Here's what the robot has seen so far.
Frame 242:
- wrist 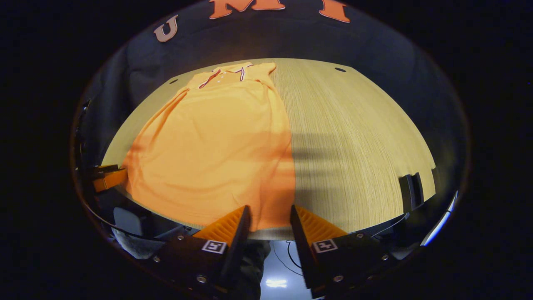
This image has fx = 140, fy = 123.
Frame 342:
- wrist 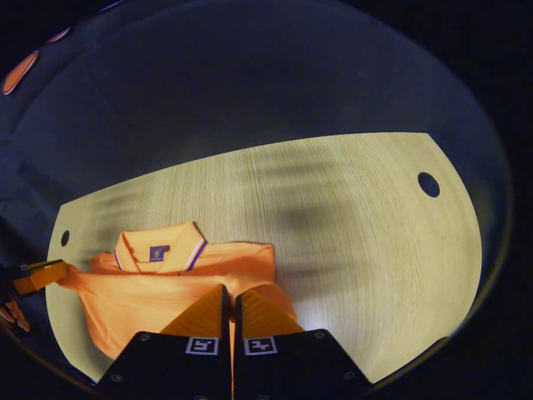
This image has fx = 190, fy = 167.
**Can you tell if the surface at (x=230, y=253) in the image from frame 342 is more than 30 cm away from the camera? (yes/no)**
no

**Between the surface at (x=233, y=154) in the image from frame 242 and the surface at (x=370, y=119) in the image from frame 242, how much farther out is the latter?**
around 3.1 cm

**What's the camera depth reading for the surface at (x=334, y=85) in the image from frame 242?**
around 29.5 cm

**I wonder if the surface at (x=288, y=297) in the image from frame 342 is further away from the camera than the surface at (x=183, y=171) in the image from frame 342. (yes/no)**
no

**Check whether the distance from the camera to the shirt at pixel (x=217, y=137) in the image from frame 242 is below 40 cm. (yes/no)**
yes

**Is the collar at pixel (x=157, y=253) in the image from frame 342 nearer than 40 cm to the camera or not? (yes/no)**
yes

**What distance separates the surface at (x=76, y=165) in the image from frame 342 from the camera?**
around 22.8 cm

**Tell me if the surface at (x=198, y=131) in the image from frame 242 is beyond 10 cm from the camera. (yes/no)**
yes

